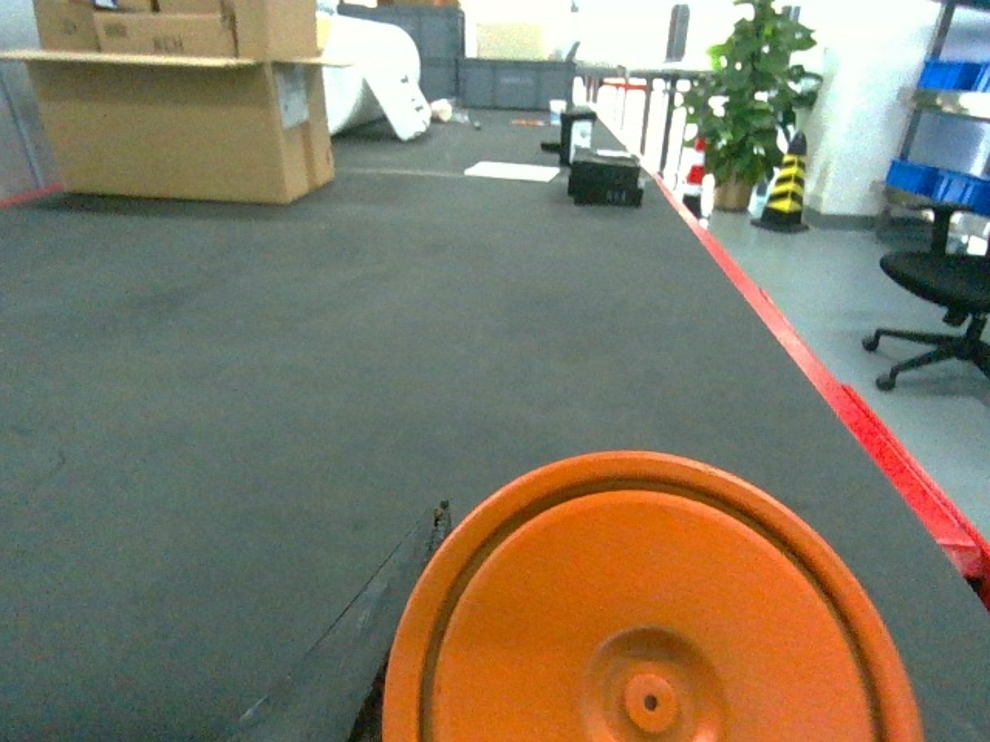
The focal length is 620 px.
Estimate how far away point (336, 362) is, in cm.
63.8
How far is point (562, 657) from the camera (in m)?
0.065
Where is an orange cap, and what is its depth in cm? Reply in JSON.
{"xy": [650, 620], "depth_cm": 6.5}
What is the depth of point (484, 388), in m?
0.602
